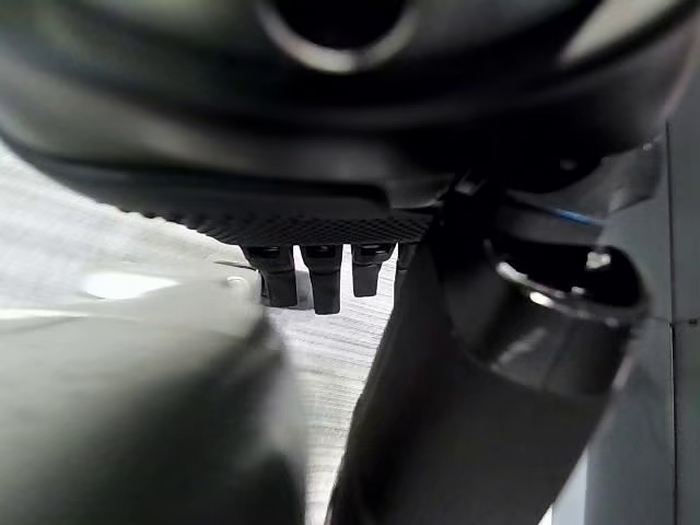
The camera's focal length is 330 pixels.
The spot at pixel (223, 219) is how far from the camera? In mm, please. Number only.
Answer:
85
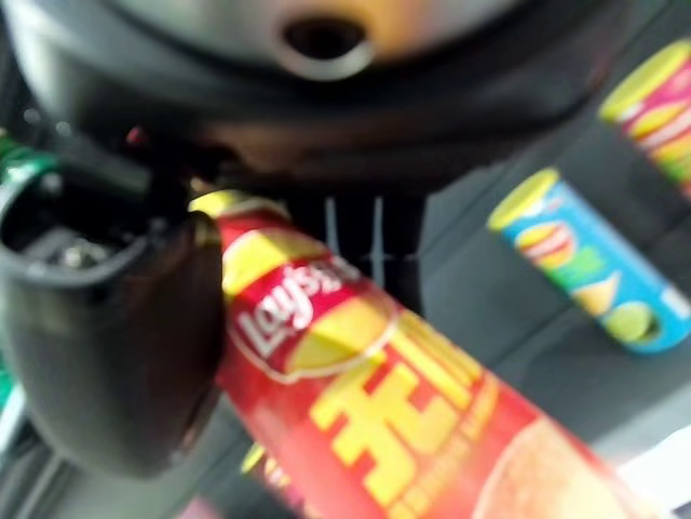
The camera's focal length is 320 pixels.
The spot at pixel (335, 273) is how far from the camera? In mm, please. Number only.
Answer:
82
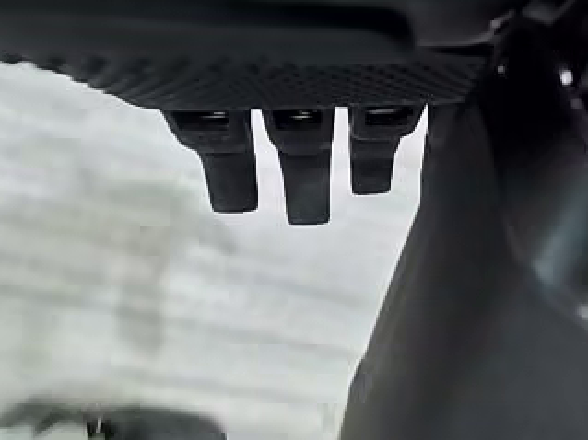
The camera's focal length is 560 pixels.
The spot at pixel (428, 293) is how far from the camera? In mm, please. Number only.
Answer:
89
